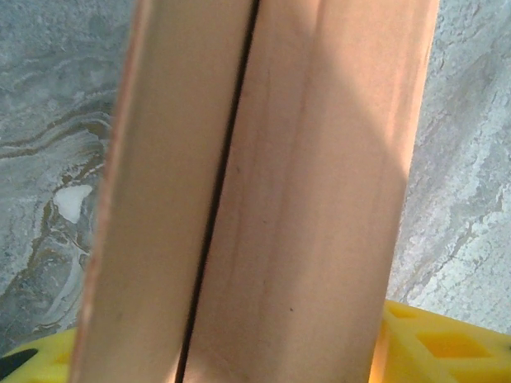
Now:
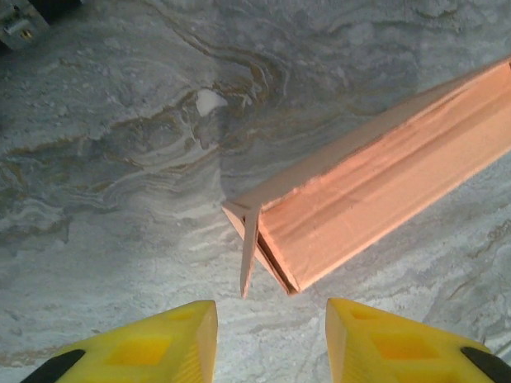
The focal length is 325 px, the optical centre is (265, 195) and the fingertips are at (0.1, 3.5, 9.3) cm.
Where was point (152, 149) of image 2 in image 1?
[53, 298]
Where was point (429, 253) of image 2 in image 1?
[466, 167]
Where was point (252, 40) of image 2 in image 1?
[66, 96]
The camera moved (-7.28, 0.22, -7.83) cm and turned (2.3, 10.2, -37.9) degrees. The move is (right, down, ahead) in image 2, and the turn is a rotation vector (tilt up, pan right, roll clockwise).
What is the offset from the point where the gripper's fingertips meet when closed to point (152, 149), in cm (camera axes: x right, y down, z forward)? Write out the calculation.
Match in image 1: (53, 298)
Lens distortion: small
Corrected for the turn = (53, 298) rotated by (-2.3, -10.2, 37.9) degrees = (-67, 130)
Shift in x = -67 - 152 = -219 px
Pixels from centre = -67 - 265 = -332 px
Depth = (focal length * move right - pixels from centre * move ahead) / shift = (325 * (-7.28) - (-332) * (-7.83)) / (-219) = (-2366 - 2599.56) / (-219) = -4965.56 / (-219) = 22.7 cm
Right of the camera = (x - centre x) * depth / focal length = (152 - 265) * 22.7 / 325 = -7.9 cm
Down from the camera = (y - centre y) * depth / focal length = (149 - 195) * 22.7 / 325 = -3.2 cm
From the fingertips = (right, down, depth) - fingertips = (-7.9, -3.2, 22.7) - (0.1, 3.5, 9.3) = (-8.0, -6.7, 13.4) cm
If I closed now, would that point be between the fingertips? no
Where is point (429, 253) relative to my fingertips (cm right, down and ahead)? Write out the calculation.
Match in image 1: (466, 167)
Lens distortion: small
Corrected for the turn = (466, 167) rotated by (-2.3, -10.2, 37.9) degrees = (371, 283)
Shift in x = 371 - 429 = -58 px
Pixels from centre = 371 - 265 = 106 px
Depth = (focal length * move right - pixels from centre * move ahead) / shift = (325 * (-7.28) - 106 * (-7.83)) / (-58) = (-2366 - (-829.98)) / (-58) = -1536.02 / (-58) = 26.5 cm
Right of the camera = (x - centre x) * depth / focal length = (429 - 265) * 26.5 / 325 = 13.4 cm
Down from the camera = (y - centre y) * depth / focal length = (253 - 195) * 26.5 / 325 = 4.7 cm
From the fingertips = (right, down, depth) - fingertips = (13.4, 4.7, 26.5) - (0.1, 3.5, 9.3) = (13.3, 1.2, 17.2) cm
If I closed now, would that point be between the fingertips? no
